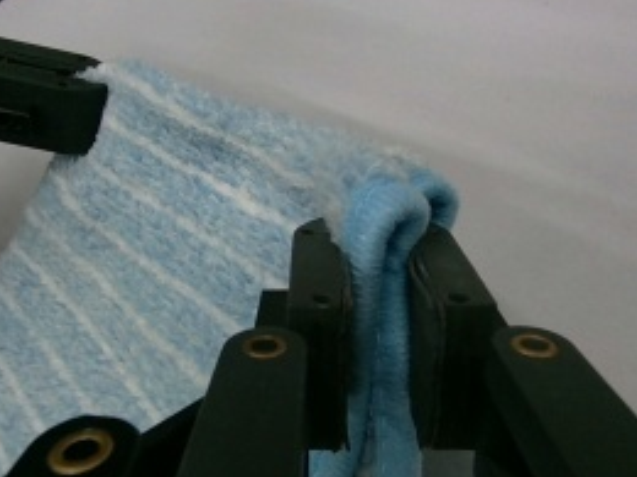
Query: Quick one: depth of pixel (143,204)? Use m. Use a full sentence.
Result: The range from the camera to pixel (143,204) is 0.165 meters.
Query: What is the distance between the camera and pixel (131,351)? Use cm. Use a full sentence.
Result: In this image, the depth of pixel (131,351) is roughly 15.4 centimeters.
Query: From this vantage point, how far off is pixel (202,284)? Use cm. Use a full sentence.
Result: Along the camera's viewing axis, pixel (202,284) is 14.7 centimeters out.
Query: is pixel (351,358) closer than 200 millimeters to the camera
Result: yes
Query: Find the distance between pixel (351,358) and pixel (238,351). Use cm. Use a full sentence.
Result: A string stretched from pixel (351,358) to pixel (238,351) would measure 2.5 centimeters.
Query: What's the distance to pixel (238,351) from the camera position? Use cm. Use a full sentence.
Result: The distance between the lens and pixel (238,351) is 6.9 centimeters.
